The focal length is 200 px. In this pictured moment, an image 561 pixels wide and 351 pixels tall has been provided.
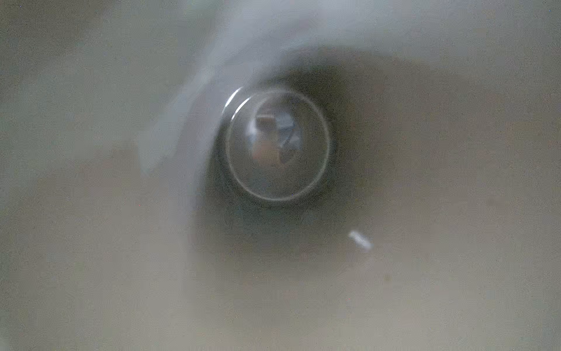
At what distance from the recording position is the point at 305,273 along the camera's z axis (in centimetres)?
7.2

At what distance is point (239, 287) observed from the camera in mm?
66

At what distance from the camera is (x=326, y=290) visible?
0.219 feet

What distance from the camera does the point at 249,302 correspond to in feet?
0.24

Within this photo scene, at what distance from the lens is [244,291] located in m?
0.07

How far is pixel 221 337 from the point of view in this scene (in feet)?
0.19
